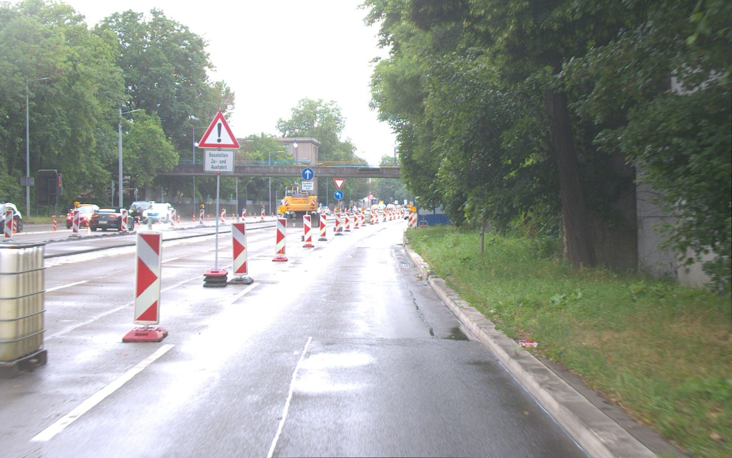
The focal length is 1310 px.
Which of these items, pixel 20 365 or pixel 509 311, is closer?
pixel 20 365

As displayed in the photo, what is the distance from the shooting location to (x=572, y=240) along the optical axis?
2972 centimetres

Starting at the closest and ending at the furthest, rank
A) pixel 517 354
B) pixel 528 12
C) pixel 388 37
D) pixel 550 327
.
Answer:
pixel 517 354 → pixel 550 327 → pixel 528 12 → pixel 388 37

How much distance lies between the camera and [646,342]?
488 inches

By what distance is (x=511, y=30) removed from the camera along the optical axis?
20899 mm

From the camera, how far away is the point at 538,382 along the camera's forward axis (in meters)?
10.9

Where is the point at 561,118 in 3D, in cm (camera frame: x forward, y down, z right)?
(2345, -189, 356)

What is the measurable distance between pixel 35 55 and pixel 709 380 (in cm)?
7315

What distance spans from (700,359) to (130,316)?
9.62 m

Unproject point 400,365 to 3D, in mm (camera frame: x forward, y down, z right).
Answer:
(12909, 1386, 361)

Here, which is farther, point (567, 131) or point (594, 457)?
point (567, 131)

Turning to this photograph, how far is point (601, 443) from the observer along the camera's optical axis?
7978 millimetres

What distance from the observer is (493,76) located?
25991 millimetres

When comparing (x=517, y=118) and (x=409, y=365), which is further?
(x=517, y=118)

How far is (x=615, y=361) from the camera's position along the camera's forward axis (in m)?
11.1

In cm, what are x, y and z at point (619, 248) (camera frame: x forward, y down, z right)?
(2502, 46, 491)

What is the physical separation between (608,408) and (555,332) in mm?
4160

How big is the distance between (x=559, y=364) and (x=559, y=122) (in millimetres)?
12330

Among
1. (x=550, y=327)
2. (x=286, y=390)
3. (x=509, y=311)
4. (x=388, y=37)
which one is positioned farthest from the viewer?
(x=388, y=37)

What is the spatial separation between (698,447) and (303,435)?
2.71 m

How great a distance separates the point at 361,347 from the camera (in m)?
14.6

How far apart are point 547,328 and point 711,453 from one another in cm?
670

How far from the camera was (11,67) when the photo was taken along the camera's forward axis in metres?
76.3
